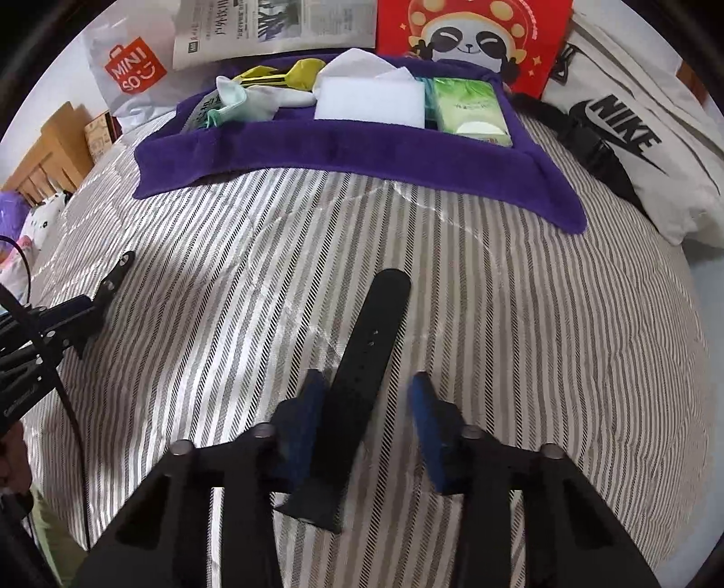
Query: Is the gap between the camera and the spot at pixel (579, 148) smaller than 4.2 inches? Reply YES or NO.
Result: NO
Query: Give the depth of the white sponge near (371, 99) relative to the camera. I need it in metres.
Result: 0.163 metres
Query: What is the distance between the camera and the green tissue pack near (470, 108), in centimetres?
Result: 16.6 centimetres
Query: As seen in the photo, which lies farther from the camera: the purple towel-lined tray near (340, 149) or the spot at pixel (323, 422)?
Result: The purple towel-lined tray near (340, 149)
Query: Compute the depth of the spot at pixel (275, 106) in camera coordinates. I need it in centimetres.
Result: 20.1 centimetres
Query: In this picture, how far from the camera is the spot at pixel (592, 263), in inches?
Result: 6.3 inches
